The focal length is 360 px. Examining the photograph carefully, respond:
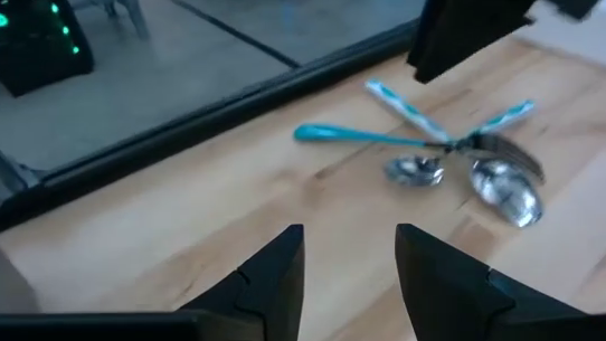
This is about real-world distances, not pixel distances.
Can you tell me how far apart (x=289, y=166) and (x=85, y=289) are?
16.0 centimetres

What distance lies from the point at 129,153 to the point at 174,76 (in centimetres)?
205.1

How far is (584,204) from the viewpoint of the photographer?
247 mm

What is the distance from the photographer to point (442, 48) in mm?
242

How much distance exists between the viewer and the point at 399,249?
0.10 metres

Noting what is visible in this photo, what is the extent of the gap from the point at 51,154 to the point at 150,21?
5.155ft

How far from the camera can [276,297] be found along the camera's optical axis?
6.5cm

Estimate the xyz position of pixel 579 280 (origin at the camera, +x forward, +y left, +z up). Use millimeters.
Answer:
(205, -164, -65)

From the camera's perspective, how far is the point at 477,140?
28.4 cm

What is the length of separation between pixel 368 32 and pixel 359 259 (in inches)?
98.21

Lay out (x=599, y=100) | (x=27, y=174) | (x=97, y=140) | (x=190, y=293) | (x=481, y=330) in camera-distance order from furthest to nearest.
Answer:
(x=97, y=140)
(x=599, y=100)
(x=27, y=174)
(x=190, y=293)
(x=481, y=330)

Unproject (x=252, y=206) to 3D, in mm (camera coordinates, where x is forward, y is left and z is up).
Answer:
(264, 37, -26)

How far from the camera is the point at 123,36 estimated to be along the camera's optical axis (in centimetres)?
264.6

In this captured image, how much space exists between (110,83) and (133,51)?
1.322 ft

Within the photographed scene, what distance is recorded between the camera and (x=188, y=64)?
227.5 centimetres

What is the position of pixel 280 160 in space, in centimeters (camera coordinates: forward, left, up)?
(30.0, 1.9, 0.8)

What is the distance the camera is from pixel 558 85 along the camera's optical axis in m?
0.36

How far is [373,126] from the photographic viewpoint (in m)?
0.33

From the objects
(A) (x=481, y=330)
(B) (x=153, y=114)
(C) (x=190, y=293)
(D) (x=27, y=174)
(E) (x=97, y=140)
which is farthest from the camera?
(B) (x=153, y=114)

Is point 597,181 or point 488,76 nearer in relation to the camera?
point 597,181

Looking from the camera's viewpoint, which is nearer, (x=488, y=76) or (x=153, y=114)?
(x=488, y=76)

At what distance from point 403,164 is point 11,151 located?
80.50 inches

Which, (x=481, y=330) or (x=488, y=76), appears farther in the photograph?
(x=488, y=76)
